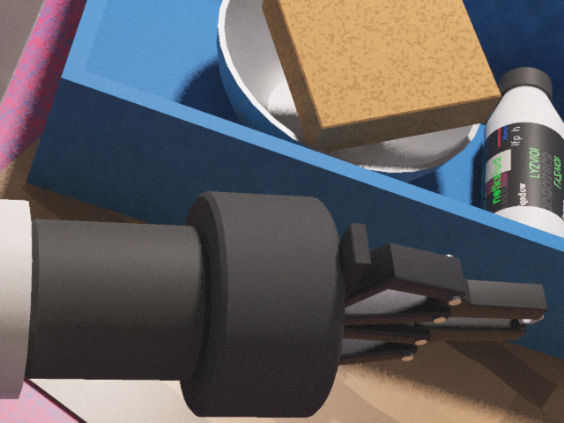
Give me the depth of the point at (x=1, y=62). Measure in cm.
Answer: I'd estimate 36.6cm.
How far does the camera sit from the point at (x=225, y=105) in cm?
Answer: Maybe 67.4cm.
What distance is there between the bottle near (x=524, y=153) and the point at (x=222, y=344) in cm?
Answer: Looks like 29.0cm.
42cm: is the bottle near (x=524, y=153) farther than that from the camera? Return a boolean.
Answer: true
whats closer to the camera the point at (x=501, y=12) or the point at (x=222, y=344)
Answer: Looks like the point at (x=222, y=344).
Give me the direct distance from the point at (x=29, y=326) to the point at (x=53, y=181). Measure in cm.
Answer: 18.5cm
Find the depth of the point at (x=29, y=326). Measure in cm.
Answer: The camera is 42.5cm from the point at (x=29, y=326).
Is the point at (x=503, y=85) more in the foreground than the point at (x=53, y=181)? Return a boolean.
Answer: false
